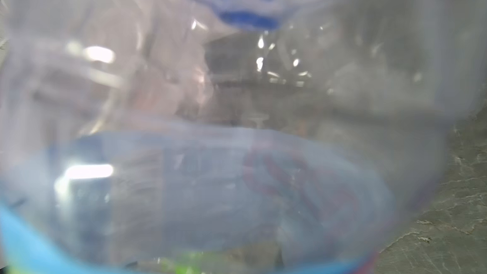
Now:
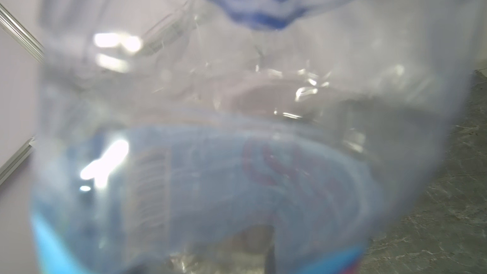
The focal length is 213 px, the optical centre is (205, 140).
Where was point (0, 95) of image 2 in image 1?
out of view
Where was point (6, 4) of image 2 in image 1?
out of view
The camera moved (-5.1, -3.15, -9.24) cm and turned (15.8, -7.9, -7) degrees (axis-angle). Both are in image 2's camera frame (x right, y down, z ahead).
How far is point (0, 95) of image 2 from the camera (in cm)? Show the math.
Same point in image 1: out of view, so can't triangulate
Depth ≈ 69.0 cm
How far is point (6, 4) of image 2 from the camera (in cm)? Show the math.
Same point in image 1: out of view, so can't triangulate
Depth ≈ 69.6 cm
